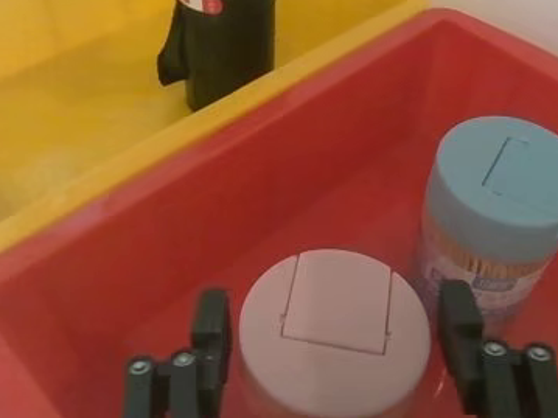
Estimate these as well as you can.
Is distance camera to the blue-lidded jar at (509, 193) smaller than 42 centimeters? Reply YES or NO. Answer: YES
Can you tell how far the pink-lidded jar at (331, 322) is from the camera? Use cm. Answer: 16
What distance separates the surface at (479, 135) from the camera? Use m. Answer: 0.20
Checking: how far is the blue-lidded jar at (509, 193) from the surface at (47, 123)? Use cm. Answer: 24
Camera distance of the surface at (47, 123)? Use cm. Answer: 32
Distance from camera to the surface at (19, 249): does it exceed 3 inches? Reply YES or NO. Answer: YES
